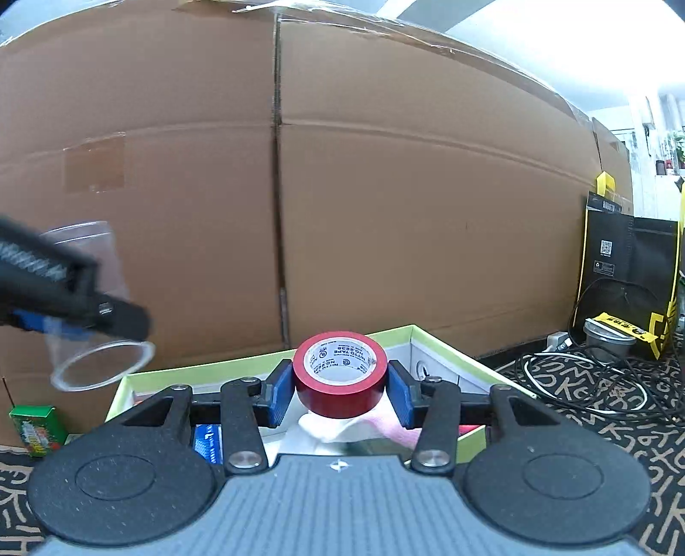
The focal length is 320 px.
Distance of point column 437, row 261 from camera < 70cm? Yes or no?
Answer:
yes
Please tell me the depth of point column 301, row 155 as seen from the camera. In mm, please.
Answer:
285mm.
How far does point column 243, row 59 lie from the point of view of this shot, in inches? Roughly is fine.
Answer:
I'd estimate 10in.
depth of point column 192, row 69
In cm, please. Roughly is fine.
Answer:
Maybe 23cm.
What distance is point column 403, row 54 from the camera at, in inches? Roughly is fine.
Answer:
Approximately 12in.
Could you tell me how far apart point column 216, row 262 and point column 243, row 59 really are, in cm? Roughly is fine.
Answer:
It's about 20cm.
